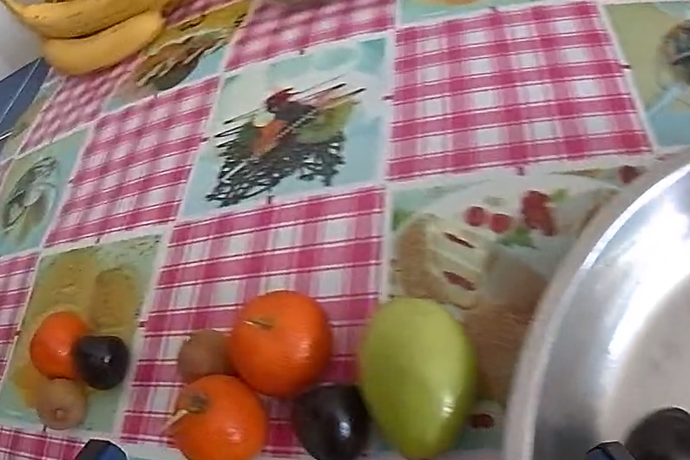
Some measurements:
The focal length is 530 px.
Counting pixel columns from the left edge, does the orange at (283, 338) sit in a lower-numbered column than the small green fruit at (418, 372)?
yes

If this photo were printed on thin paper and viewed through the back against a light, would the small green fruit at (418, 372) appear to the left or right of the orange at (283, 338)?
left

